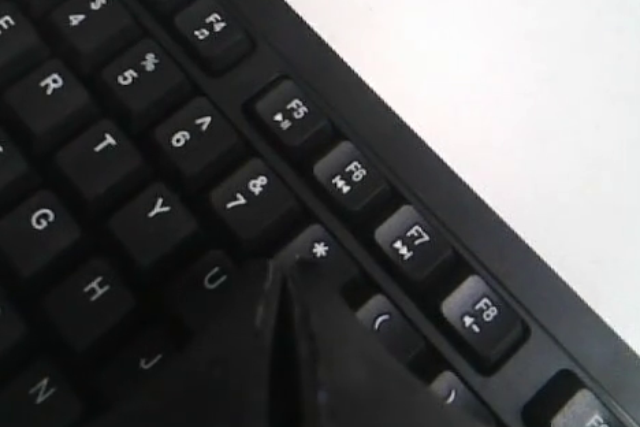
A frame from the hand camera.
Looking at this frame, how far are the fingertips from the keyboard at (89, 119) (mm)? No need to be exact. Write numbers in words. Sixty-five millimetres
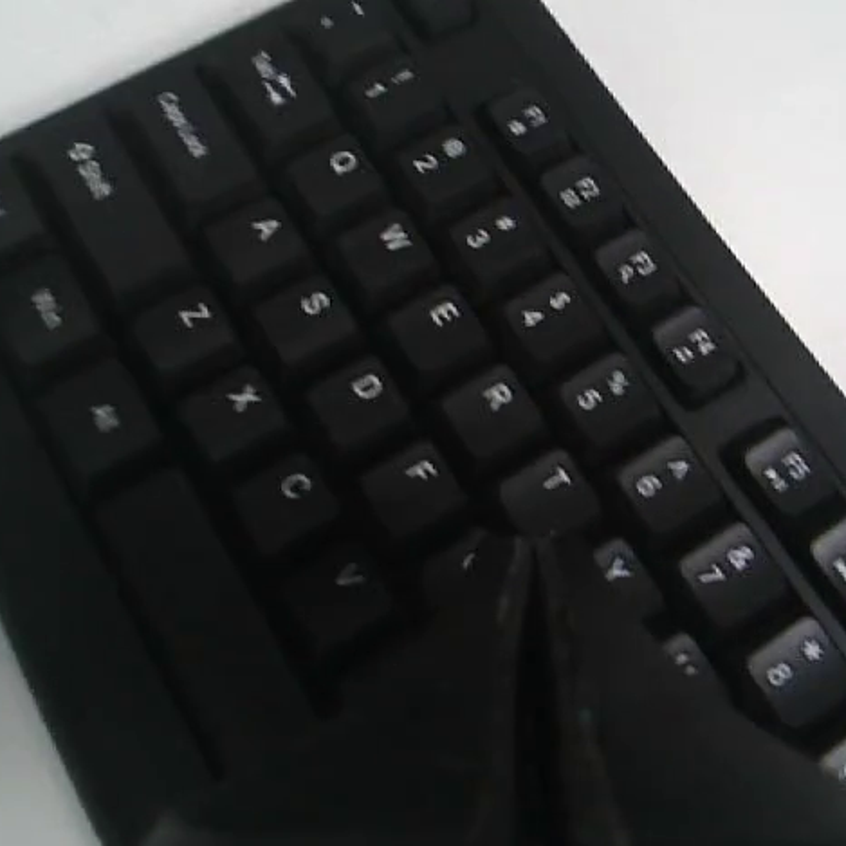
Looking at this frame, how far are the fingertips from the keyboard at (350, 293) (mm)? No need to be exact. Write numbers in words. Seventy-six millimetres
